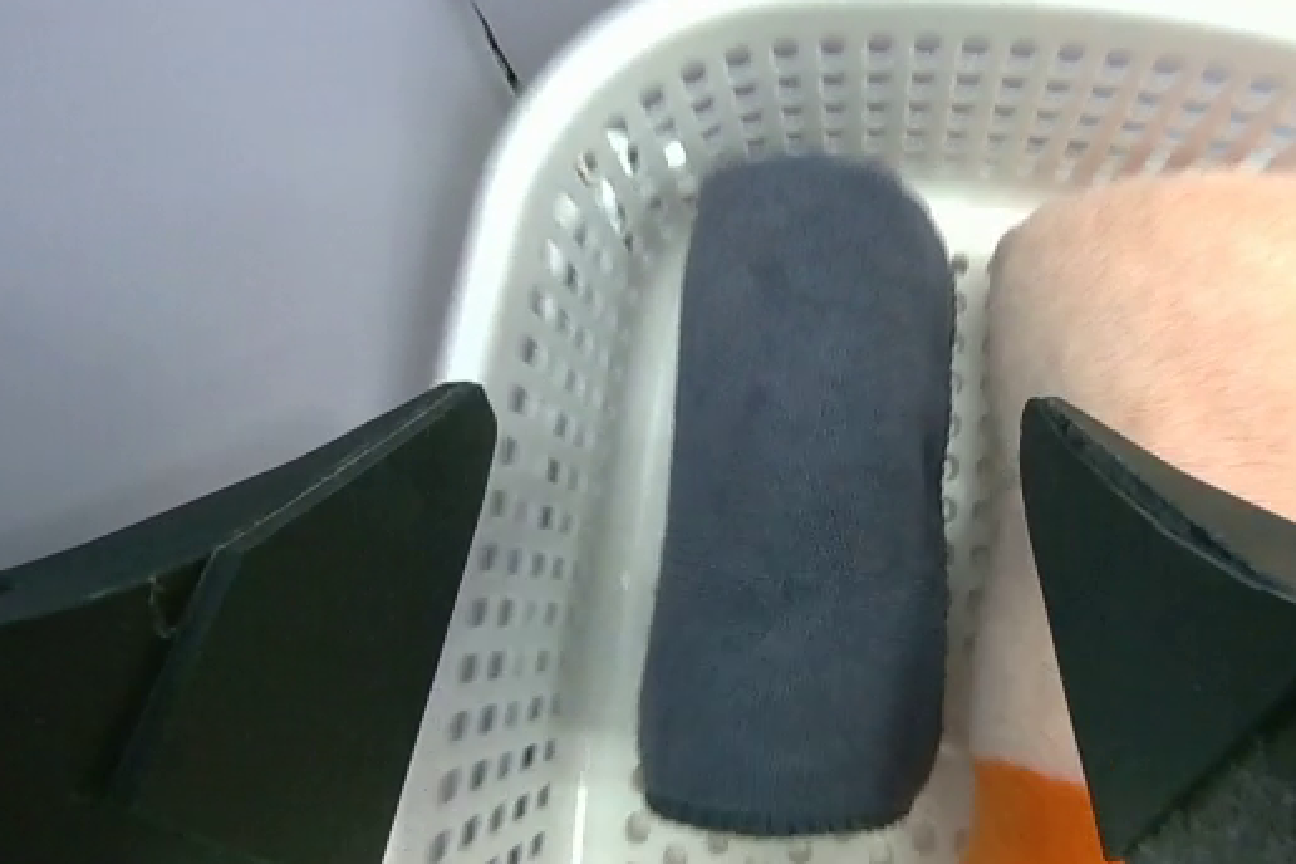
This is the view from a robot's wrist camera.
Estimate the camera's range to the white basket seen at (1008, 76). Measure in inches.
9.2 in
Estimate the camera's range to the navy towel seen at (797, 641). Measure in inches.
8.4 in
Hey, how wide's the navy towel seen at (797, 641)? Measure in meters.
0.063 m
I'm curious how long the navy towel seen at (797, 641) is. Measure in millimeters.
151 mm
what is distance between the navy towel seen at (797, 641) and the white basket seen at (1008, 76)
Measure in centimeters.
13.8 cm
